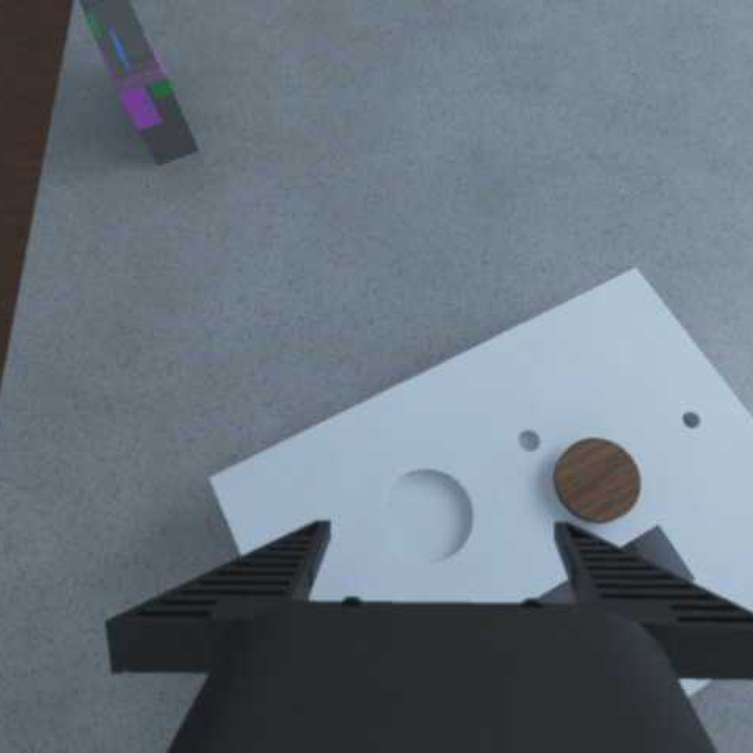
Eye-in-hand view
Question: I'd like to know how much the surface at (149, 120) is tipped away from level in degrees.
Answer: 90

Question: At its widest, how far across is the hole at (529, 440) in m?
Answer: 0.009

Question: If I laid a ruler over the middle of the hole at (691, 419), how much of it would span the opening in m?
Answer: 0.007

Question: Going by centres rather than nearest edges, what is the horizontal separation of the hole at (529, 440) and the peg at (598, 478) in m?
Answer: 0.030

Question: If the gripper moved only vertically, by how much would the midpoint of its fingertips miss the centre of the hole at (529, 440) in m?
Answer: 0.058

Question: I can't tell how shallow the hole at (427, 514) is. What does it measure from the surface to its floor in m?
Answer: 0.005

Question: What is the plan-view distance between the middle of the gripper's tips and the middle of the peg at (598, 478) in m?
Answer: 0.068

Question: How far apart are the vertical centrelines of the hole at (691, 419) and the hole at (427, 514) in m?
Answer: 0.115

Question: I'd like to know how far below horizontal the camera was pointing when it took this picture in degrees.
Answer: 67

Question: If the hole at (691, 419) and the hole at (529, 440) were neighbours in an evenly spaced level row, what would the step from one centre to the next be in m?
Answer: 0.068

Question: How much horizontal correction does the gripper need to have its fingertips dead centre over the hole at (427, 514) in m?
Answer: 0.014

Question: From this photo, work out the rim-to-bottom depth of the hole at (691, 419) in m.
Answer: 0.007

